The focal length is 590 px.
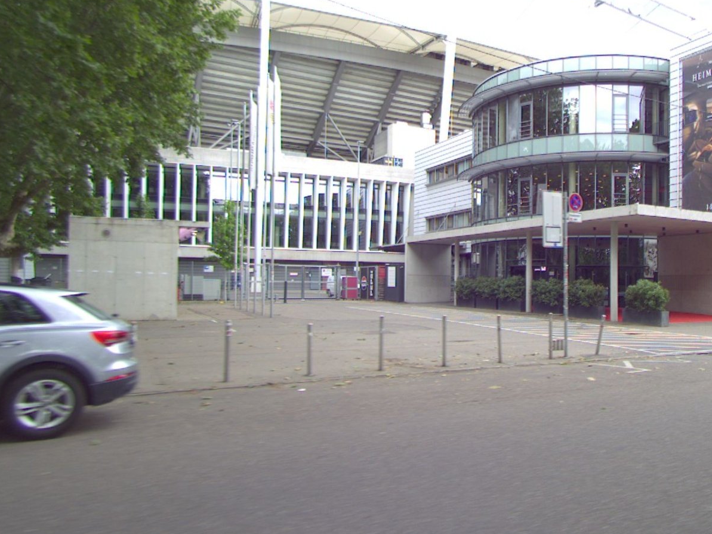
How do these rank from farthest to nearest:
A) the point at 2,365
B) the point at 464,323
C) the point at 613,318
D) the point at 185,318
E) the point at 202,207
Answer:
the point at 202,207, the point at 613,318, the point at 185,318, the point at 464,323, the point at 2,365

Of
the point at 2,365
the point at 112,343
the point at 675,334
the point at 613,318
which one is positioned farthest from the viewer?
the point at 613,318

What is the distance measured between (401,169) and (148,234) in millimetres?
47567

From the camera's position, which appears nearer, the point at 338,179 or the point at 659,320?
the point at 659,320

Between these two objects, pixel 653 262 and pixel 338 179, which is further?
pixel 338 179

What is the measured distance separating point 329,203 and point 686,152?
1611 inches

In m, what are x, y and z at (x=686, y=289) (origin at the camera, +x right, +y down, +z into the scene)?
(17.48, 1.12, 29.02)

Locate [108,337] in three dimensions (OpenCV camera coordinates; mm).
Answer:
(-2688, 751, 6949)

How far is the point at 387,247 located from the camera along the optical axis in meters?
58.6

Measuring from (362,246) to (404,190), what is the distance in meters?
8.12

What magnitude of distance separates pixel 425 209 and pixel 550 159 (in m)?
24.7

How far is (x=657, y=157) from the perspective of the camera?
32.7 meters

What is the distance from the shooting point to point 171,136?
84.4 feet

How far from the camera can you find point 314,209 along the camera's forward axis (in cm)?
6495

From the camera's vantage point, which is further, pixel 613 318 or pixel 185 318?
pixel 613 318

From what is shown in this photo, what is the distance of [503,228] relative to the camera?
31135mm

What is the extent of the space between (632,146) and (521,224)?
993cm

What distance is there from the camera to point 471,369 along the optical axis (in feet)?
36.6

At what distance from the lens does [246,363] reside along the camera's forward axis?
11805mm

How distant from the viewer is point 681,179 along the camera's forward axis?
30.5 m

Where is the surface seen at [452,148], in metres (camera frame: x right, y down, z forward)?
(8.86, -10.52, 53.41)

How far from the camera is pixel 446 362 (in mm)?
11769

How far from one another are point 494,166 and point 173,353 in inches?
1114
